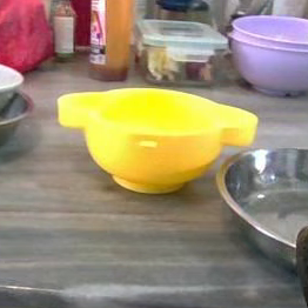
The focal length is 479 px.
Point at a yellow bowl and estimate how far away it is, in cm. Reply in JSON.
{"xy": [154, 135], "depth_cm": 31.6}
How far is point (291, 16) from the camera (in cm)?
77.3
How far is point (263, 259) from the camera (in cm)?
29.6
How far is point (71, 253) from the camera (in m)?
0.294
